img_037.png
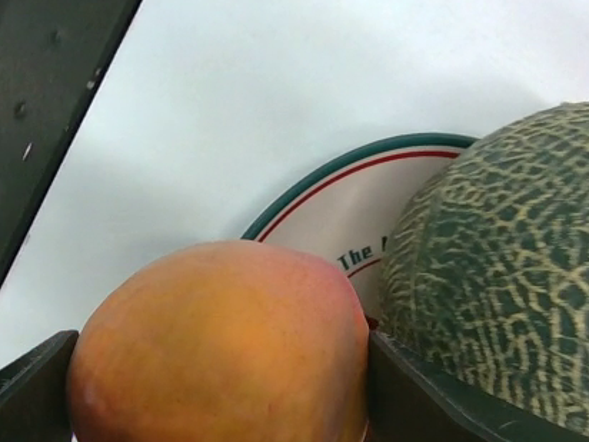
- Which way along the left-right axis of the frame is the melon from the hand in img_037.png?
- right
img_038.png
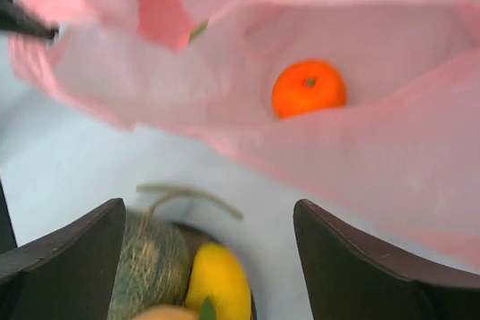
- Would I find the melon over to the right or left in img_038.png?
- left
